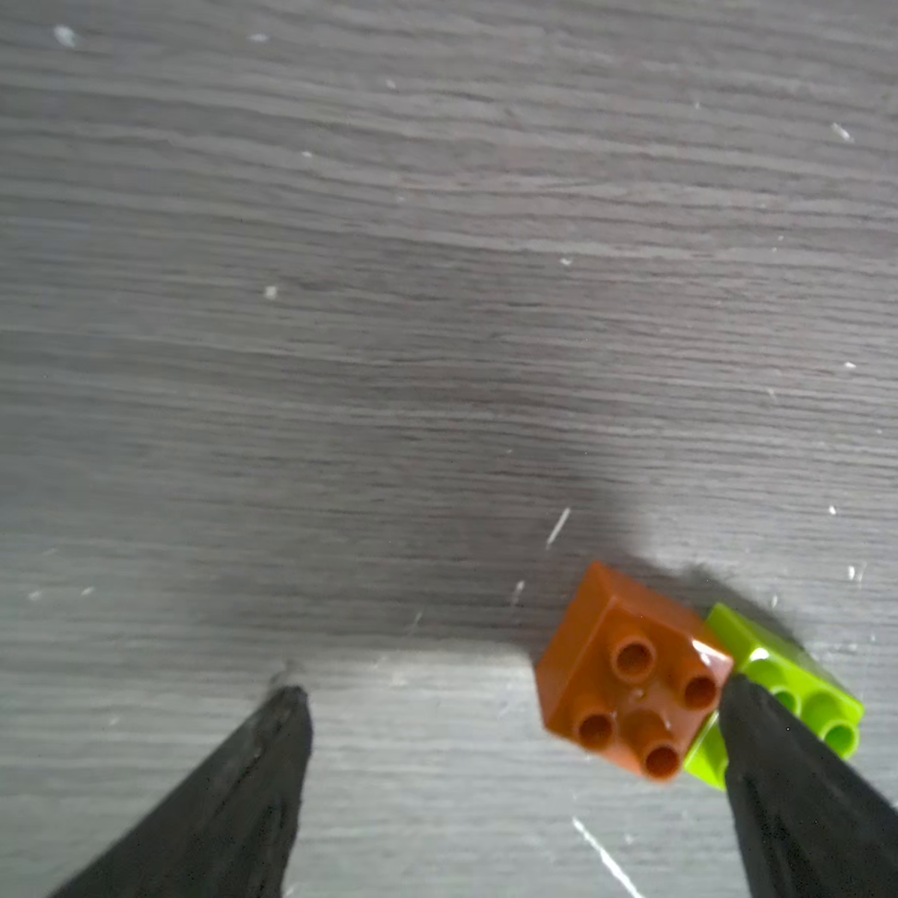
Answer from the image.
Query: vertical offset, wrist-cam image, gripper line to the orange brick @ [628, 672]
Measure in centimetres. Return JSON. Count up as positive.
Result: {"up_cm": 0.3}
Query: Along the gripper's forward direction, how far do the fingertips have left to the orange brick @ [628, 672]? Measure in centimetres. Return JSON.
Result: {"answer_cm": 0.7}
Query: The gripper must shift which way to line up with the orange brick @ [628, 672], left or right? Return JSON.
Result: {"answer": "right"}
